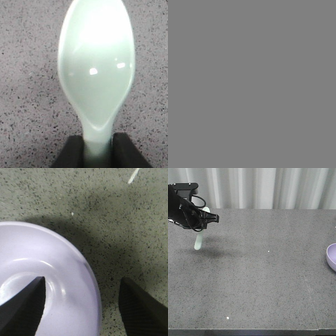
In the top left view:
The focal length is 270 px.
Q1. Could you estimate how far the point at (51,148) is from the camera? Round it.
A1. 0.26 metres.

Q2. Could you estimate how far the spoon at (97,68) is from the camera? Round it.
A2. 0.14 metres.

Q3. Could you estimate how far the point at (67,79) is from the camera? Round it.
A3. 0.14 metres.

